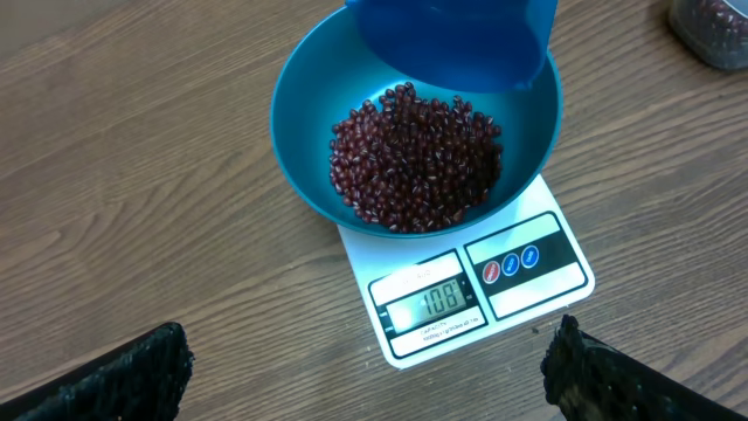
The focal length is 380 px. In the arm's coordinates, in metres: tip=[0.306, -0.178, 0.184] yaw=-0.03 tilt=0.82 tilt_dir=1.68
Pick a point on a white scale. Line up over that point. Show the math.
White scale: at (456, 285)
Going straight down, the gripper lands at: (409, 350)
Error right in the picture ≈ 0.033 m
Error up in the picture ≈ 0.043 m
Picture right, in the arm's axes = (cos(yaw), sin(yaw)) = (cos(-0.03), sin(-0.03)) = (1.000, -0.030)
Picture up, in the arm's axes = (-sin(yaw), cos(yaw)) = (0.030, 1.000)
Move = error right * picture right + error up * picture up = 0.033 * (1.000, -0.030) + 0.043 * (0.030, 1.000) = (0.034, 0.042) m
Target = tip + move = (0.306, -0.178) + (0.034, 0.042) = (0.340, -0.136) m
Distance to move = sqrt(0.034^2 + 0.042^2) = 0.054 m
Lined up already (within 0.02 m)? 0.054 >= 0.02, so no
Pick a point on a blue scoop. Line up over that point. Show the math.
Blue scoop: at (463, 45)
Going straight down, the gripper lands at: (409, 350)
Error right in the picture ≈ 0.034 m
Error up in the picture ≈ 0.131 m
Picture right, in the arm's axes = (cos(yaw), sin(yaw)) = (cos(-0.03), sin(-0.03)) = (1.000, -0.030)
Picture up, in the arm's axes = (-sin(yaw), cos(yaw)) = (0.030, 1.000)
Move = error right * picture right + error up * picture up = 0.034 * (1.000, -0.030) + 0.131 * (0.030, 1.000) = (0.038, 0.130) m
Target = tip + move = (0.306, -0.178) + (0.038, 0.130) = (0.344, -0.048) m
Distance to move = sqrt(0.038^2 + 0.130^2) = 0.135 m
Lined up already (within 0.02 m)? 0.135 >= 0.02, so no
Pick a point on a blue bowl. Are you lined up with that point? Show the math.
Blue bowl: at (336, 75)
Going straight down, the gripper lands at: (409, 350)
Error right in the picture ≈ -0.048 m
Error up in the picture ≈ 0.187 m
Picture right, in the arm's axes = (cos(yaw), sin(yaw)) = (cos(-0.03), sin(-0.03)) = (1.000, -0.030)
Picture up, in the arm's axes = (-sin(yaw), cos(yaw)) = (0.030, 1.000)
Move = error right * picture right + error up * picture up = -0.048 * (1.000, -0.030) + 0.187 * (0.030, 1.000) = (-0.042, 0.188) m
Target = tip + move = (0.306, -0.178) + (-0.042, 0.188) = (0.264, 0.010) m
Distance to move = sqrt((-0.042)^2 + 0.188^2) = 0.193 m
Lined up (within 0.02 m)? 0.193 >= 0.02, so no
